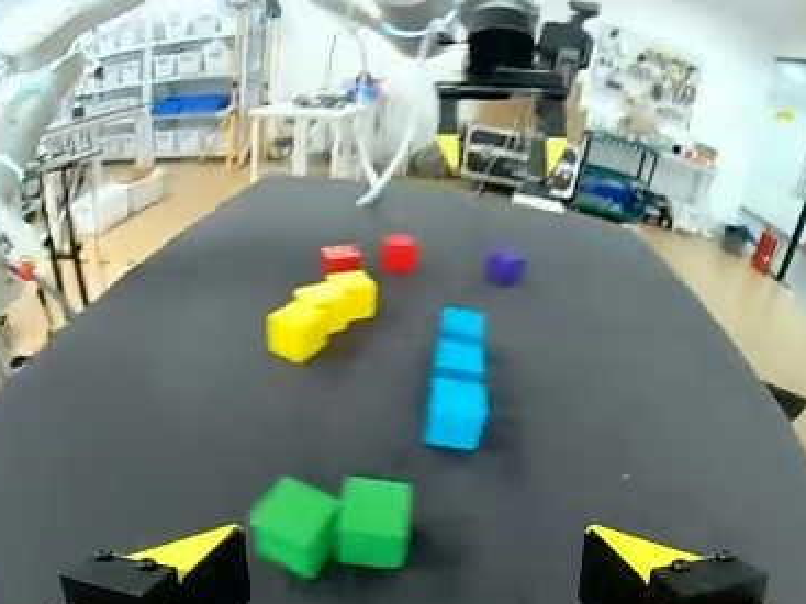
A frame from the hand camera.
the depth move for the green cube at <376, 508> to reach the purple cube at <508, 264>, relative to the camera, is farther
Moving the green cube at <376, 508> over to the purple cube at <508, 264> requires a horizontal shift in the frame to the right.
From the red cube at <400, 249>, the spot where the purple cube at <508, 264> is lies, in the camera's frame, 11.0 cm right, 1.3 cm down and 1.0 cm forward.
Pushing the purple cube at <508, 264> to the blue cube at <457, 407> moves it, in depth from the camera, closer
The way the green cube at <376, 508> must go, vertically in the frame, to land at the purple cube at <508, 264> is up.
